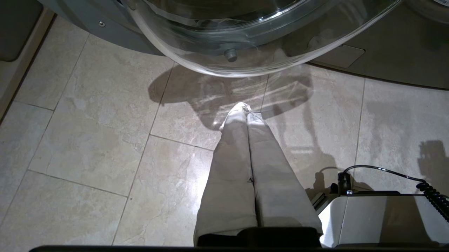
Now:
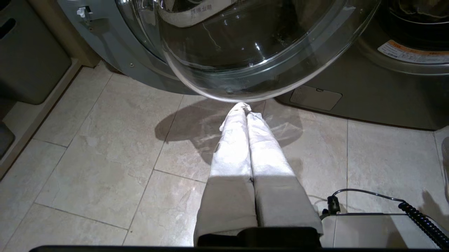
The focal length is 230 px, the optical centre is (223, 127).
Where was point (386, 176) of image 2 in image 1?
[400, 142]
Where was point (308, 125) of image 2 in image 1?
[319, 85]
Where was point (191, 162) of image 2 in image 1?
[190, 126]
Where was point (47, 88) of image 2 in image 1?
[18, 41]
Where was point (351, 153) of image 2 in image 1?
[365, 117]
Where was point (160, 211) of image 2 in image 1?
[159, 179]
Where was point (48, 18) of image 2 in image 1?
out of view
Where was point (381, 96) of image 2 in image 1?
[411, 53]
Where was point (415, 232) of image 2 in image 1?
[431, 214]
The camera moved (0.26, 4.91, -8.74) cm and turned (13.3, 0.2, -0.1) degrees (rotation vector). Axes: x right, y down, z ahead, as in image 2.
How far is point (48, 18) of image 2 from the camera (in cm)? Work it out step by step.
Same point in image 1: out of view, so can't triangulate
Depth: about 81.3 cm
